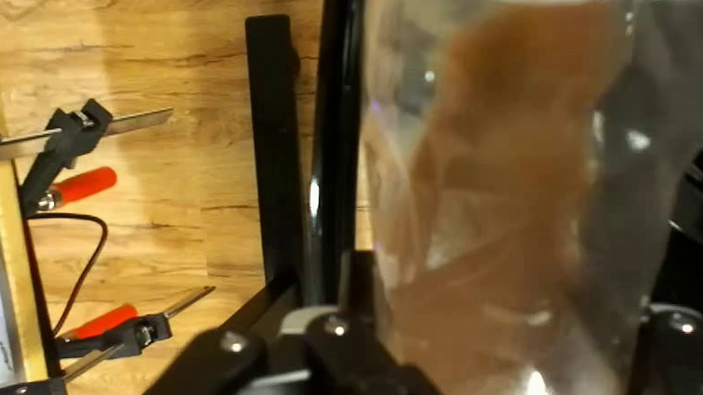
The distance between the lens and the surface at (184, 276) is 1.3 metres.
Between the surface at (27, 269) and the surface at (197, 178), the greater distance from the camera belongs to the surface at (197, 178).
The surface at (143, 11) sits 1.2 metres from the camera.
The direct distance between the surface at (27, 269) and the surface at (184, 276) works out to 0.9 metres.
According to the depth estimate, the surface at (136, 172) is 1.3 metres from the camera.
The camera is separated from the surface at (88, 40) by 1.3 metres.
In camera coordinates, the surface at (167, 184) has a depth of 1.3 metres.
